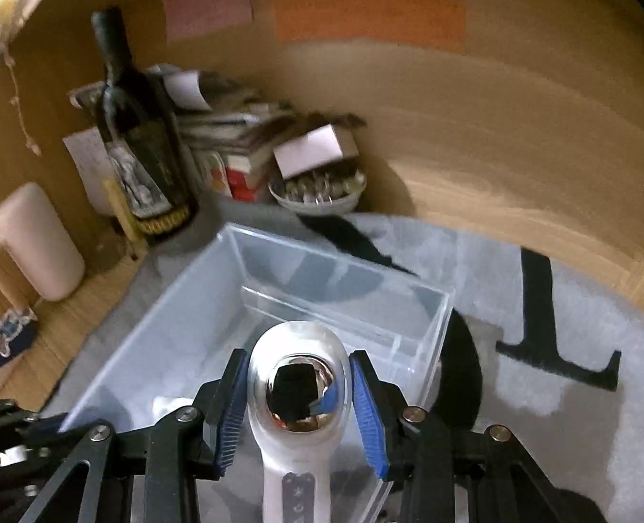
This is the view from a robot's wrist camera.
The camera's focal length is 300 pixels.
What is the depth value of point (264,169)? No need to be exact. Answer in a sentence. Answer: In camera coordinates, point (264,169) has a depth of 31 cm.
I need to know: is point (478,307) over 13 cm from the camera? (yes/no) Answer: Yes.
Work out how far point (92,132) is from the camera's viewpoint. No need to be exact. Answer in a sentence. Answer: Looking through the camera, point (92,132) is about 26 cm away.
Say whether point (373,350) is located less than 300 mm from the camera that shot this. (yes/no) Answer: Yes.
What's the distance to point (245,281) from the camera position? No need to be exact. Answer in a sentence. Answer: The range from the camera to point (245,281) is 24 cm.
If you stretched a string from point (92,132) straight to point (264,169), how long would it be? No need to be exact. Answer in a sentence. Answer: The distance of point (92,132) from point (264,169) is about 24 cm.
